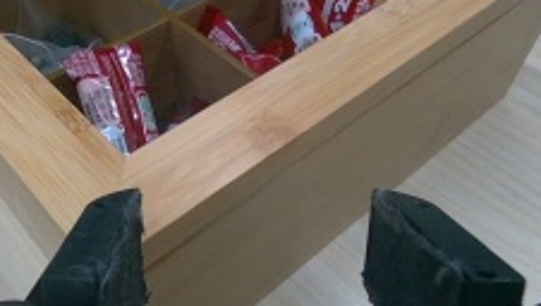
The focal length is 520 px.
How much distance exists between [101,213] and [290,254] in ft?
0.384

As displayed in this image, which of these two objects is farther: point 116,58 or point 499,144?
point 499,144

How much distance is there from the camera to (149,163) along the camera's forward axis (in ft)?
0.418

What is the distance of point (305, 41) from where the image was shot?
0.622 ft

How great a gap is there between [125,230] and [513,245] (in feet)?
0.634

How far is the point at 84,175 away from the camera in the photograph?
120 millimetres

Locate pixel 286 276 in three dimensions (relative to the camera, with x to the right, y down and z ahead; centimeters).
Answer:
(0.6, 4.8, 20.2)

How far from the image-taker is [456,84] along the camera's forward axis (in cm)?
21.3

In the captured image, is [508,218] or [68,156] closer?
[68,156]

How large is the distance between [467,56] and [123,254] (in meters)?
0.166

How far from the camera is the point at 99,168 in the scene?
0.125 meters

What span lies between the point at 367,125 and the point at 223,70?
0.172ft

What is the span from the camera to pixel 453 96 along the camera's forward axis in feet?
0.722

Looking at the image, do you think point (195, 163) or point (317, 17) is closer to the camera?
point (195, 163)

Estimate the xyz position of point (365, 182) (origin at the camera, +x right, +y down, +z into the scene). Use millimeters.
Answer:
(36, 12, 205)

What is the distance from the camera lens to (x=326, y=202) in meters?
0.187

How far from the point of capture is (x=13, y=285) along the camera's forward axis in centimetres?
19.4
